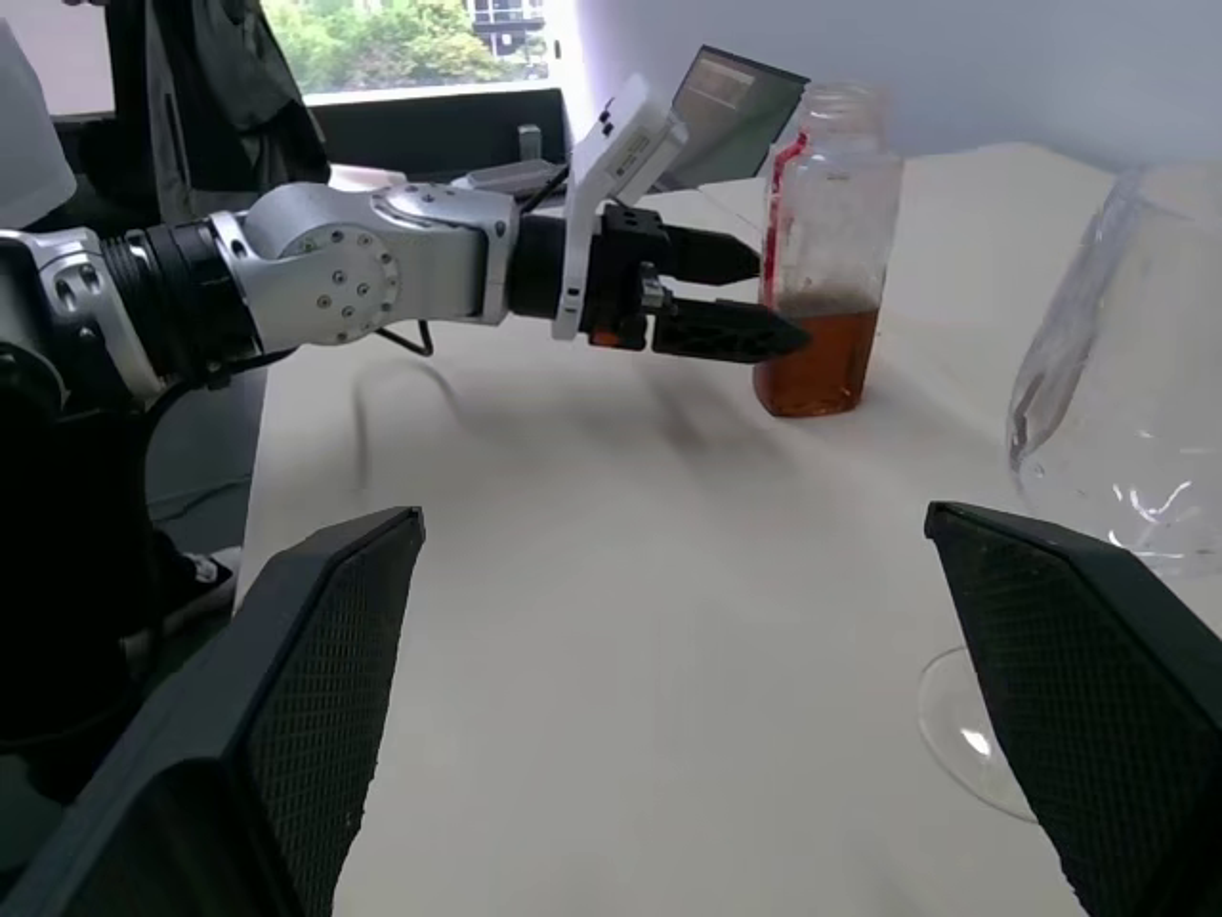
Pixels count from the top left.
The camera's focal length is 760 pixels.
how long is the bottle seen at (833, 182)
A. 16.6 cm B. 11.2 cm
A
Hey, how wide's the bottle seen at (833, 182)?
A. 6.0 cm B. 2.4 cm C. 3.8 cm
A
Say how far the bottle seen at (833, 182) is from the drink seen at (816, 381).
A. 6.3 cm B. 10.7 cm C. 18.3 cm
B
